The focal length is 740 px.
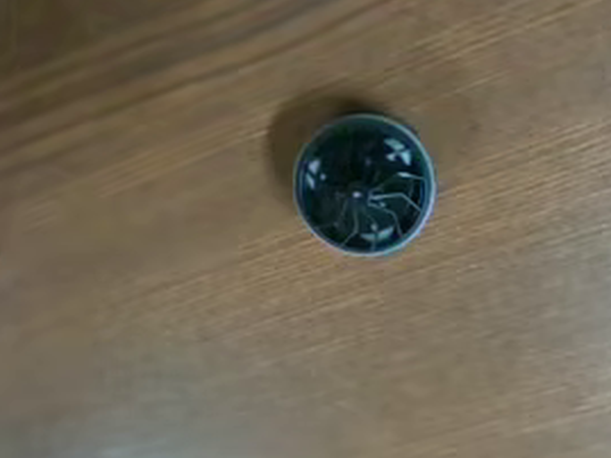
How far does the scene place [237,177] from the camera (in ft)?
0.997

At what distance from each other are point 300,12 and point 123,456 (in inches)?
8.37

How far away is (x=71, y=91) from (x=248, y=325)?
0.121 meters

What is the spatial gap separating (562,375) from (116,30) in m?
0.226

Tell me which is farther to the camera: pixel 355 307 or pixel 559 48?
pixel 355 307

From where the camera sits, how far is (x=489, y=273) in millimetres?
288

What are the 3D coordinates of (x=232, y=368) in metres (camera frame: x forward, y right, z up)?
(0.322, -0.030, -0.060)

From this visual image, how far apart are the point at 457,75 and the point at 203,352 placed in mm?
158

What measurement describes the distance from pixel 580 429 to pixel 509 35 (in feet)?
0.530

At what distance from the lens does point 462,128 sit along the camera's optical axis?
27.9 centimetres

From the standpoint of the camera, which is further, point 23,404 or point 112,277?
point 23,404

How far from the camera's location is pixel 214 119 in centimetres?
30.1

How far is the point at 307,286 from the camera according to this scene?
1.007 feet

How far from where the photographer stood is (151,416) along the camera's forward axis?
0.336 metres

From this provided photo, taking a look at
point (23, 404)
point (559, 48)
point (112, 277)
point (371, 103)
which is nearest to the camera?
point (559, 48)

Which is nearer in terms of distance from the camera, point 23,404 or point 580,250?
point 580,250

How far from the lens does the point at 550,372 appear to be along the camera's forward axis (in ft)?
0.955

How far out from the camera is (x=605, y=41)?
0.261 m

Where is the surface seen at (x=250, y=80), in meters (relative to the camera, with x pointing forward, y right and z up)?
(0.294, -0.020, 0.058)

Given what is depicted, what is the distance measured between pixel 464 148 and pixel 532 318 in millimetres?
74

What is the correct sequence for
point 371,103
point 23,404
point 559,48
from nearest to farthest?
point 559,48, point 371,103, point 23,404

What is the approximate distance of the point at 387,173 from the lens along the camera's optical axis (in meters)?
0.265

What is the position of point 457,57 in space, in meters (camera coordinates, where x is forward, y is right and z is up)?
(0.274, 0.058, 0.065)
